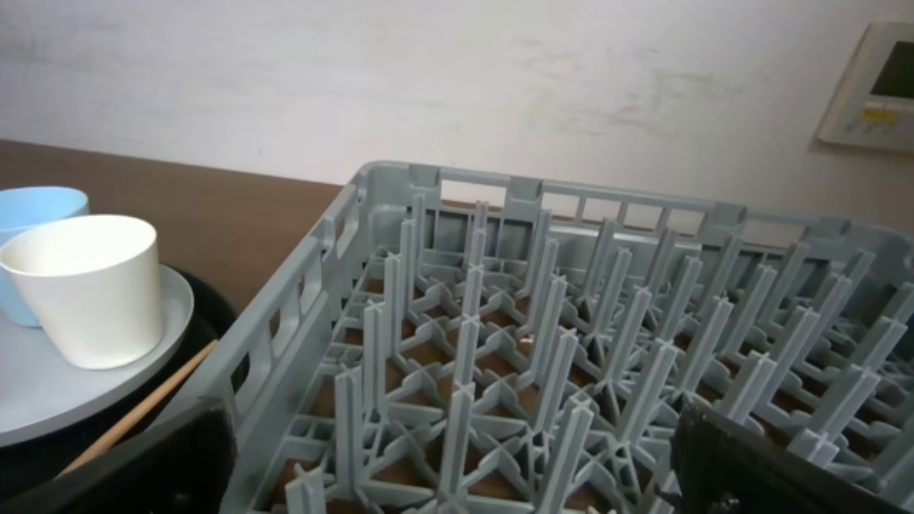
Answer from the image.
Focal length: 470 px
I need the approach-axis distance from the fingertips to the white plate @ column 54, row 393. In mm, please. 154
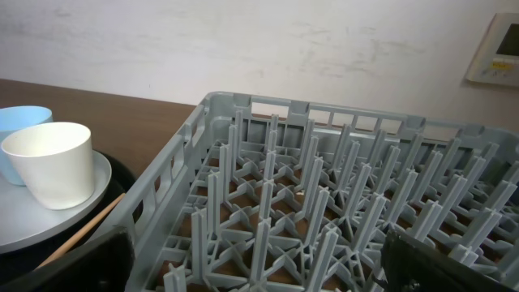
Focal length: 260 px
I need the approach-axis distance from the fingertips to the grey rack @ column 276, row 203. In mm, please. 213
